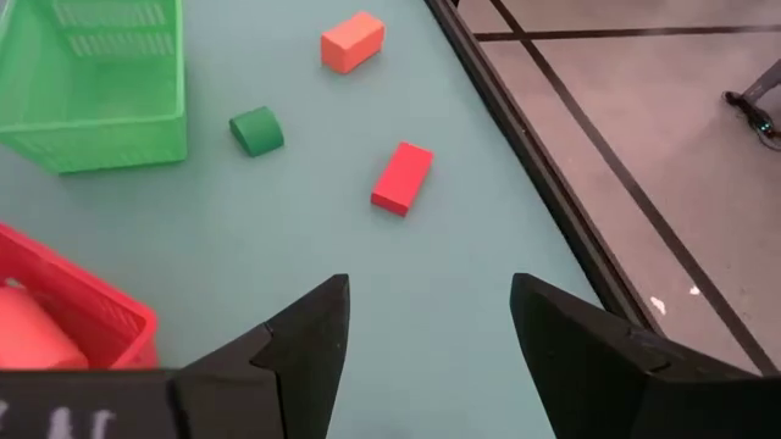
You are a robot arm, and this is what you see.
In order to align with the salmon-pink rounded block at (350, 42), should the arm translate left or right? Should be left.
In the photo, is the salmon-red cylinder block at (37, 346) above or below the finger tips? In the photo, the salmon-red cylinder block at (37, 346) is below the finger tips.
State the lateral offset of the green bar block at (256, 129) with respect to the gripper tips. 4.5 inches to the left.
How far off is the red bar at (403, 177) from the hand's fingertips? Looks like 7.8 inches.
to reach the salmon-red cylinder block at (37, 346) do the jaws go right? No.
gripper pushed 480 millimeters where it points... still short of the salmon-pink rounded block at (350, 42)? No.
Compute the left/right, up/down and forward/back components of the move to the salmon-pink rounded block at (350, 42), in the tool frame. You'd move 1.9 inches to the left, 3.3 inches up and 11.7 inches forward.
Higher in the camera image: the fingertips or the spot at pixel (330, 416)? The fingertips are higher in the camera image.
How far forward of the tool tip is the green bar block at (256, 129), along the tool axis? Something like 8.3 inches.
